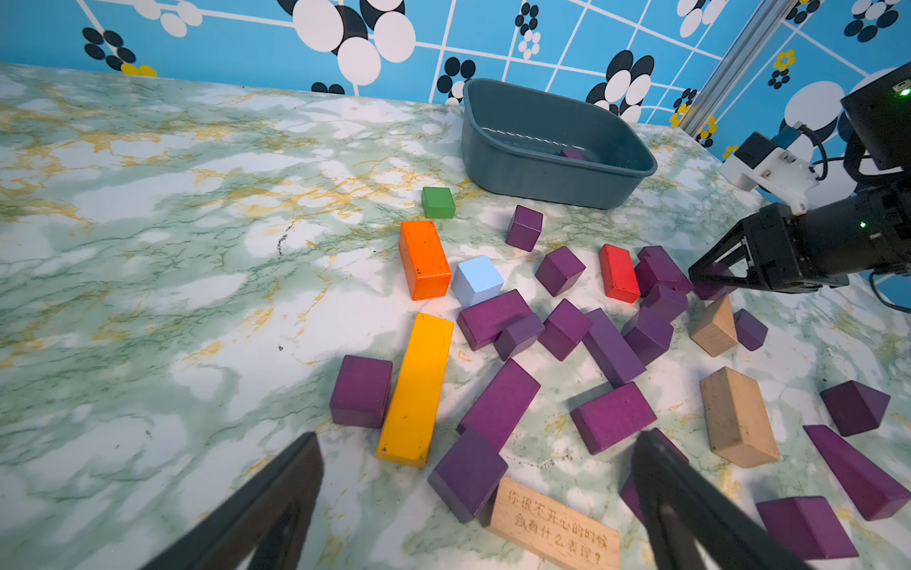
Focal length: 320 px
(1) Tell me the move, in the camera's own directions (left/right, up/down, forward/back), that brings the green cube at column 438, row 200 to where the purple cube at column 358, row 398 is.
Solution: Left 3.0 cm, down 13.5 cm, back 14.9 cm.
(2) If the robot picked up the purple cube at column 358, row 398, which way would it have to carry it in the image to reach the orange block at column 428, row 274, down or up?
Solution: Up.
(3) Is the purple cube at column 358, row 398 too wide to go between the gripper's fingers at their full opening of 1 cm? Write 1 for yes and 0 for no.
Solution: 1
